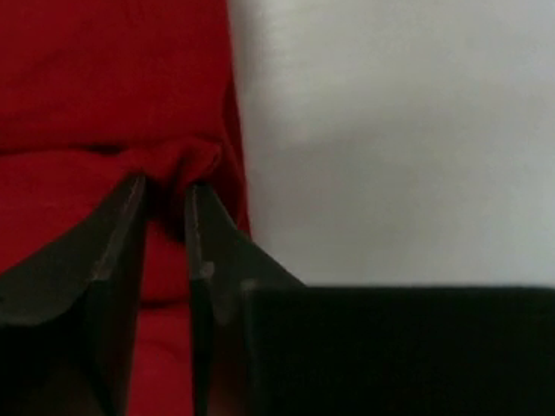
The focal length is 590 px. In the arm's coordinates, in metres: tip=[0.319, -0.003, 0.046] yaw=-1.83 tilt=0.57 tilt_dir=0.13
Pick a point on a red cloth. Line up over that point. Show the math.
Red cloth: pixel (18, 59)
Spot straight below the gripper: (182, 166)
Offset right in the picture ≈ -0.051 m
Offset up in the picture ≈ 0.026 m
Picture right, in the arm's axes = (cos(yaw), sin(yaw)) = (cos(-1.83), sin(-1.83)) = (-0.256, -0.967)
Picture up, in the arm's axes = (-sin(yaw), cos(yaw)) = (0.967, -0.256)
Move = offset right × picture right + offset up × picture up = -0.051 × (-0.256, -0.967) + 0.026 × (0.967, -0.256) = (0.038, 0.043) m
Goal = tip + move = (0.319, -0.003) + (0.038, 0.043) = (0.357, 0.040) m
Length of the move = √(0.038² + 0.043²) = 0.057 m
Lined up before the move (within 0.02 m)? 0.057 ≥ 0.02, so no
